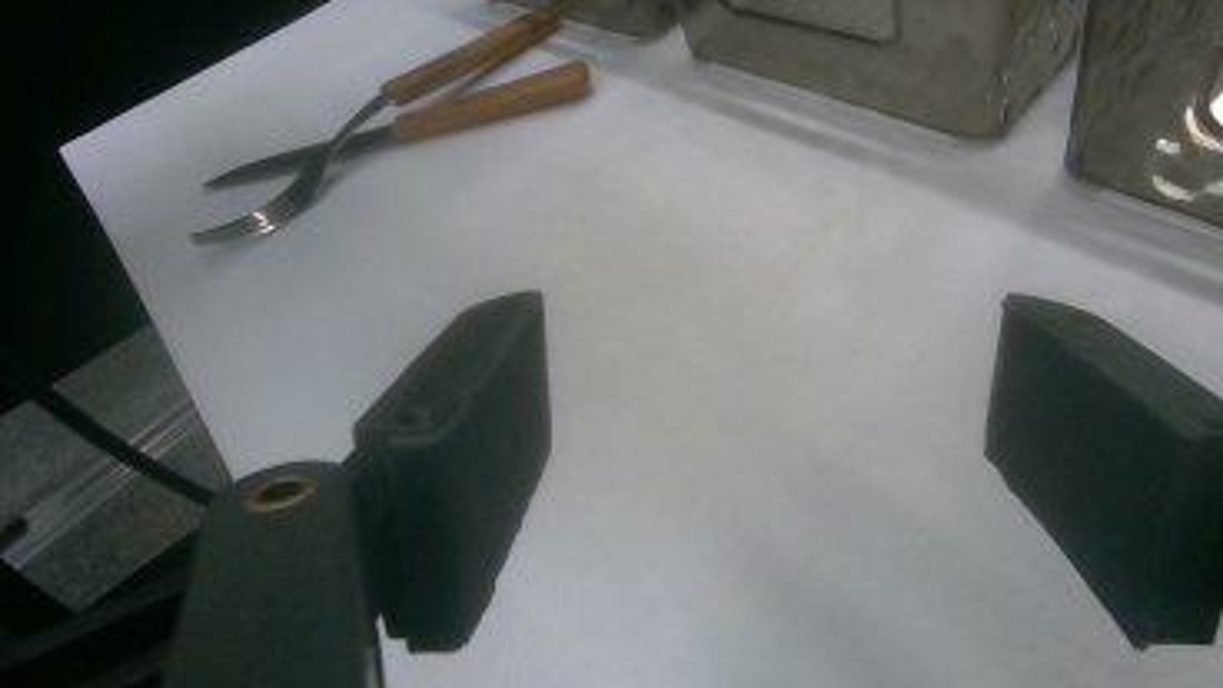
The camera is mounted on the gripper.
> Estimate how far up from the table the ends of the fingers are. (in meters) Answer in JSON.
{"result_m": 0.081}
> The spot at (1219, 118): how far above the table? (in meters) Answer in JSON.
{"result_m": 0.037}
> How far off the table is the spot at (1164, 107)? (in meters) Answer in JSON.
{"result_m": 0.036}
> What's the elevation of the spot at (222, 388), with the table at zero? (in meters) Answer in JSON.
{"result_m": 0.000}
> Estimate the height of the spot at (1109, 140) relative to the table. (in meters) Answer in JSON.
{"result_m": 0.021}
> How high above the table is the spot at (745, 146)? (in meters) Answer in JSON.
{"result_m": 0.000}
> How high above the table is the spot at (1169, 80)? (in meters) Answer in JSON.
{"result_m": 0.045}
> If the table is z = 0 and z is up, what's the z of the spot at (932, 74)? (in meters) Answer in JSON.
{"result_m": 0.026}
